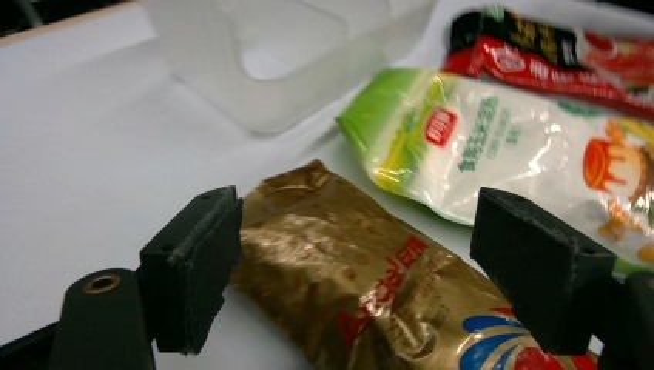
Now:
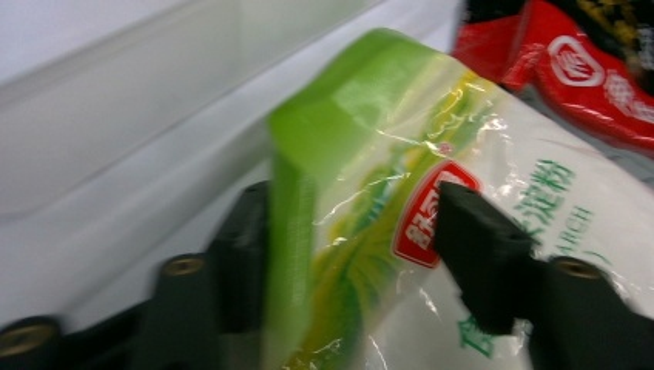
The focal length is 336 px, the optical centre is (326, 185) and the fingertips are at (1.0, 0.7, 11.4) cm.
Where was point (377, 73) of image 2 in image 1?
[390, 84]
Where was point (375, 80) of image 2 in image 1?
[391, 87]
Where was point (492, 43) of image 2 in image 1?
[462, 60]
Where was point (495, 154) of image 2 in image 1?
[461, 101]
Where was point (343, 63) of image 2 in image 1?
[372, 84]
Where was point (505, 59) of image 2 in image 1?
[469, 64]
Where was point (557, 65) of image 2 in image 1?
[499, 63]
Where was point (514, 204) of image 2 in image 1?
[473, 117]
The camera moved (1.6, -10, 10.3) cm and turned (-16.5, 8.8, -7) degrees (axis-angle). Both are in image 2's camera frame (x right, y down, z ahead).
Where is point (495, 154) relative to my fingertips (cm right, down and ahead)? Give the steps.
In image 1: (461, 101)
Lens distortion: small
Without the rotation = (461, 101) rotated by (16.5, -8.8, 7) degrees = (431, 11)
Shift in y = 11 - 154 = -143 px
Pixels from centre = 11 - 185 = -174 px
Depth = (focal length * move down - pixels from centre * move ahead) / shift = (336 * (-10) - (-174) * 10.3) / (-143) = (-3360 - (-1792.2)) / (-143) = -1567.8 / (-143) = 11.0 cm
Right of the camera = (x - centre x) * depth / focal length = (495 - 326) * 11.0 / 336 = 5.5 cm
Down from the camera = (y - centre y) * depth / focal length = (154 - 185) * 11.0 / 336 = -1.0 cm
From the fingertips = (right, down, depth) - fingertips = (5.5, -1.0, 11.0) - (1.0, 0.7, 11.4) = (4.5, -1.7, -0.4) cm
Is that point where the fingertips would close? maybe
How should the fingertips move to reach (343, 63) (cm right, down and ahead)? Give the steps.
In image 1: (372, 84)
Lens distortion: small
Without the rotation = (372, 84) rotated by (16.5, -8.8, 7) degrees = (343, -28)
Shift in y = -28 - 63 = -91 px
Pixels from centre = -28 - 185 = -213 px
Depth = (focal length * move down - pixels from centre * move ahead) / shift = (336 * (-10) - (-213) * 10.3) / (-91) = (-3360 - (-2193.9)) / (-91) = -1166.1 / (-91) = 12.8 cm
Right of the camera = (x - centre x) * depth / focal length = (343 - 326) * 12.8 / 336 = 0.6 cm
Down from the camera = (y - centre y) * depth / focal length = (63 - 185) * 12.8 / 336 = -4.6 cm
From the fingertips = (right, down, depth) - fingertips = (0.6, -4.6, 12.8) - (1.0, 0.7, 11.4) = (-0.4, -5.3, 1.4) cm
Is that point where the fingertips would close? no
